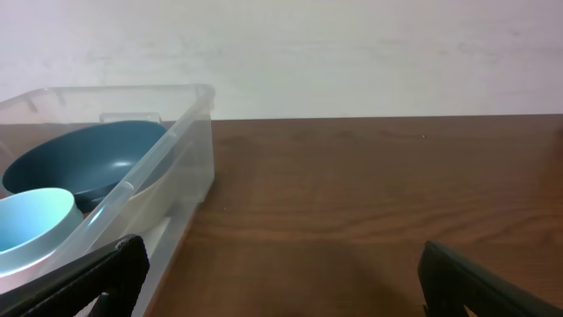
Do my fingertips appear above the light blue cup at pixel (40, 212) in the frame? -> no
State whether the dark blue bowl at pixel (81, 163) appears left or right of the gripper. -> left
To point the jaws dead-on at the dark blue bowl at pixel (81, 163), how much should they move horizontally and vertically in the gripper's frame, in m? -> left 0.261 m, then down 0.090 m
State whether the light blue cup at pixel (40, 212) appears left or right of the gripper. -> left
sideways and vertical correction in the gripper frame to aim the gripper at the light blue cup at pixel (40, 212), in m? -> left 0.199 m, then down 0.068 m
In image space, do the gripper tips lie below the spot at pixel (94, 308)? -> no
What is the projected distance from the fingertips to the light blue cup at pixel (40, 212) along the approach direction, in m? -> approx. 0.121 m
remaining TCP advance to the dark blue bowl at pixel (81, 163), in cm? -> approx. 26.0 cm
